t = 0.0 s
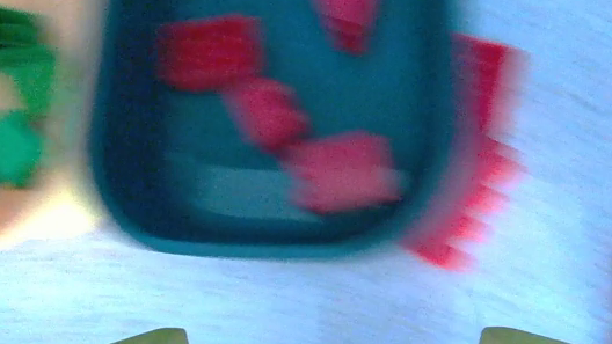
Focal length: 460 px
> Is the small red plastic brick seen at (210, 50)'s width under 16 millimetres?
nope
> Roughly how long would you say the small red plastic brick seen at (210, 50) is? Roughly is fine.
57 millimetres
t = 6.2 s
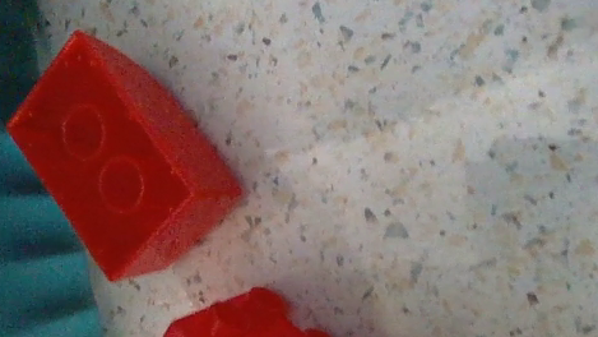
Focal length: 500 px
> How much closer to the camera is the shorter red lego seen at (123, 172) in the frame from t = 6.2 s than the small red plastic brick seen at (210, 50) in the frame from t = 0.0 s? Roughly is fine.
135 millimetres
